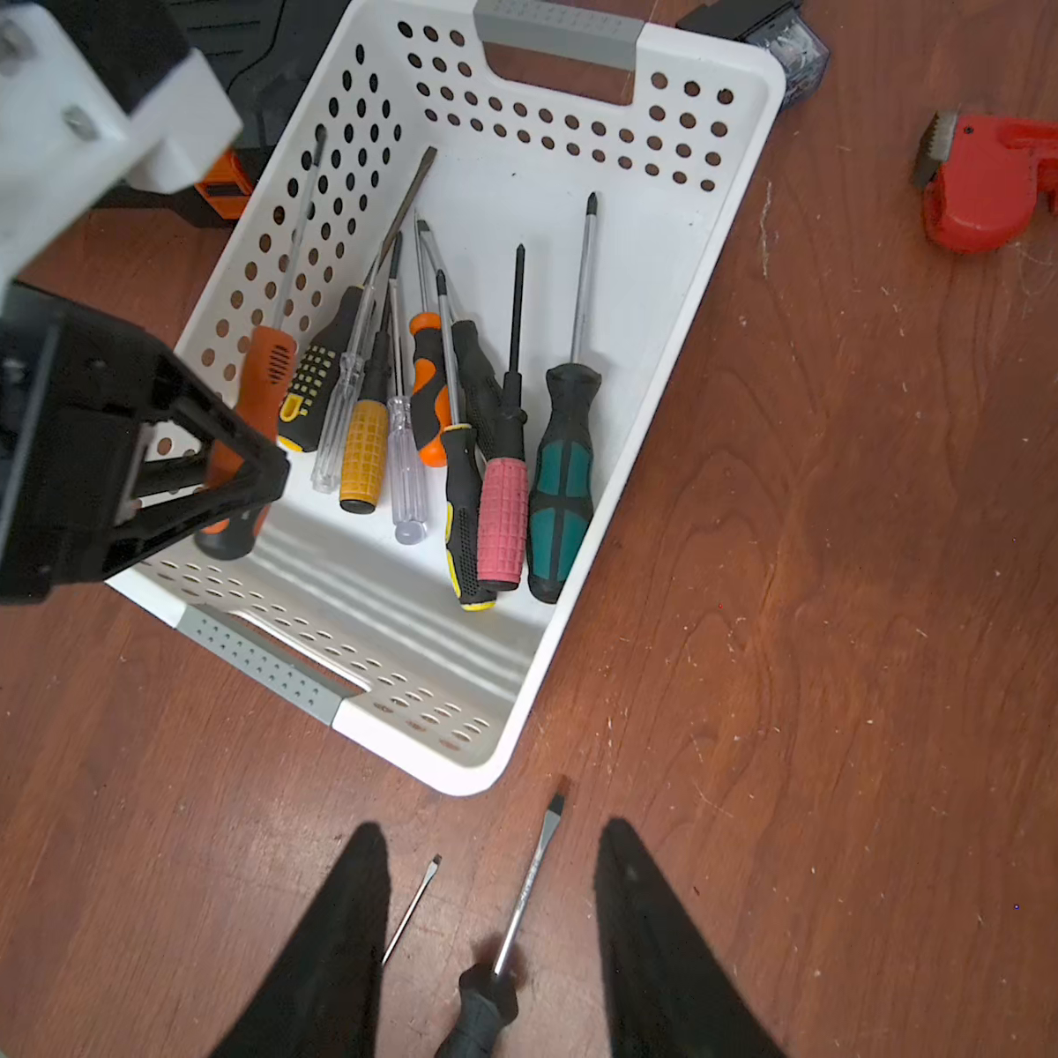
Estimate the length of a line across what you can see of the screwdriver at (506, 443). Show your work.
Actual size: about 16.0 cm
Edge pixels: (498, 591), (519, 245)
Size in the image = sqrt((519 - 498)^2 + (591 - 245)^2) = 347 px
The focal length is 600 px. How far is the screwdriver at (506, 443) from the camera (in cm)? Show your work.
Distance = focal length * actual size / size in the image = 600 * 16.0 / 347 = 27.7 cm
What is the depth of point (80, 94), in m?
0.135
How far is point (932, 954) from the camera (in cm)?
23.7
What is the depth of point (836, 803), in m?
0.253
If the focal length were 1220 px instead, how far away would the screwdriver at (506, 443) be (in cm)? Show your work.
Distance = focal length * actual size / size in the image = 1220 * 16.0 / 347 = 56.3 cm
